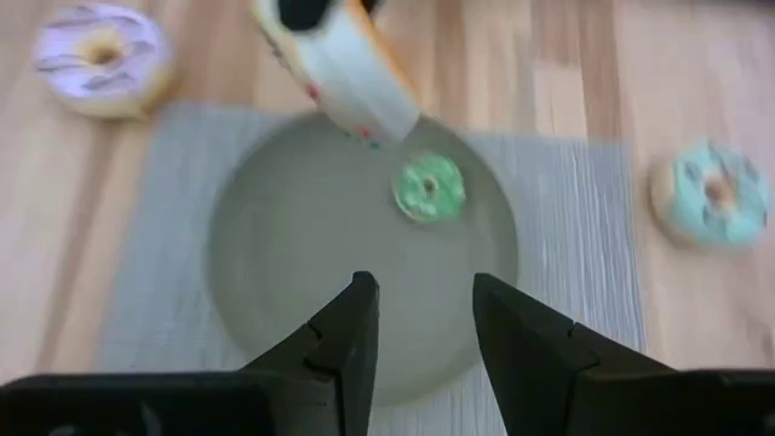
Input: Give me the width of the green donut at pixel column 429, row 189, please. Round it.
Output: 5 centimeters.
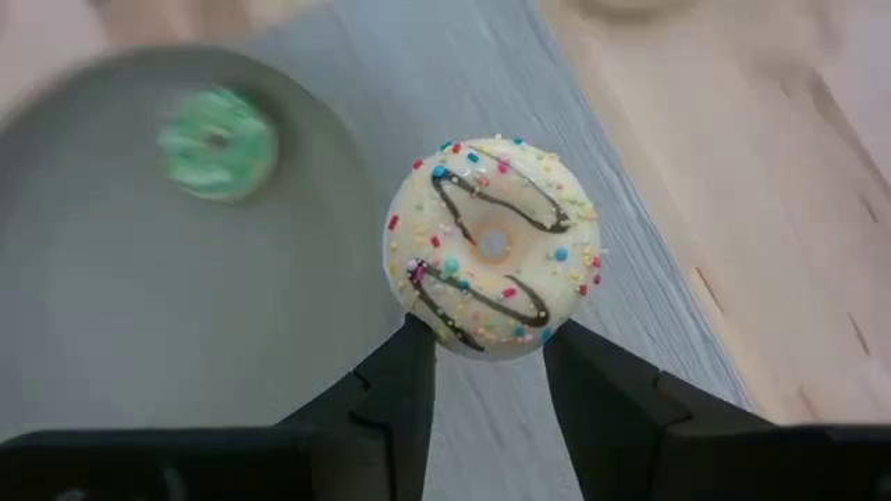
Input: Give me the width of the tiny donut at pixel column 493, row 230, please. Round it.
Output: 5 centimeters.
